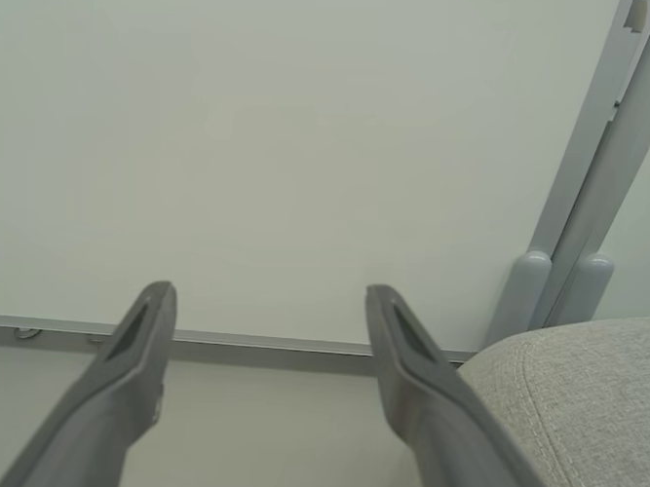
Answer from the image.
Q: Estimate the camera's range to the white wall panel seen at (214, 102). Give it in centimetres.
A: 44.9cm
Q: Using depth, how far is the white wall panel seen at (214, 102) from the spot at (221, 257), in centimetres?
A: 17.7cm
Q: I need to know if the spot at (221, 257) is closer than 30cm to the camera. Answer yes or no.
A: no
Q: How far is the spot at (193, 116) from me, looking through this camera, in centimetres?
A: 45.5cm
